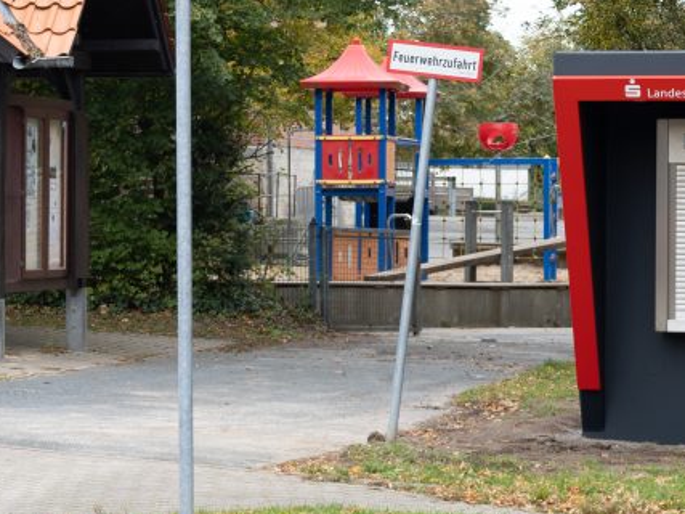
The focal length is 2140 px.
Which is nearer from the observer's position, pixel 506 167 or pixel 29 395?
pixel 29 395

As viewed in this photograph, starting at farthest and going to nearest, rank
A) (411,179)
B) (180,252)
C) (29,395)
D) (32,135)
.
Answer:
1. (411,179)
2. (32,135)
3. (29,395)
4. (180,252)

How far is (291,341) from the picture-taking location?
92.2 ft

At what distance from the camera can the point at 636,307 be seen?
1765 cm

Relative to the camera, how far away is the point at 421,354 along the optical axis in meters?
26.4

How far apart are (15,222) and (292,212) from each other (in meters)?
14.2

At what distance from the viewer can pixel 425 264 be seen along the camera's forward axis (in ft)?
111

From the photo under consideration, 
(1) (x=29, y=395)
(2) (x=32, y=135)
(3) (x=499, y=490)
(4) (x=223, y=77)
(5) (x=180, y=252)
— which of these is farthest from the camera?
(4) (x=223, y=77)

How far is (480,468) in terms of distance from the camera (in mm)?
15202

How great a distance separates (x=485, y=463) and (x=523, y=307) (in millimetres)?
16706

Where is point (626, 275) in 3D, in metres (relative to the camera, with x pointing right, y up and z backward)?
(2.35, -0.15, -17.66)

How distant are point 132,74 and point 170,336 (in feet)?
13.2

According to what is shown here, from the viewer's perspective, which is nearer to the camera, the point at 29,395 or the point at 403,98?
the point at 29,395

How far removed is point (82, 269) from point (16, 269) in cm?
169

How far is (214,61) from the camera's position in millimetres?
28083

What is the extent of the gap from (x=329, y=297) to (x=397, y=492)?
16.8 meters

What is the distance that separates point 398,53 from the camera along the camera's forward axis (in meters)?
14.9

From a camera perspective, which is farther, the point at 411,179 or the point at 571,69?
the point at 411,179

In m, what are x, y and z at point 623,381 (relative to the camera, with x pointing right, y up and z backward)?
(2.33, -1.03, -17.69)

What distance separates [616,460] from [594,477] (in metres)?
1.46

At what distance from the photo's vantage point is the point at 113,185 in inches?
1193

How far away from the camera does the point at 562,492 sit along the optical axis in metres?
14.2

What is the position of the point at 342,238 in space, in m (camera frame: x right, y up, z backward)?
(0.00, 0.27, -32.36)
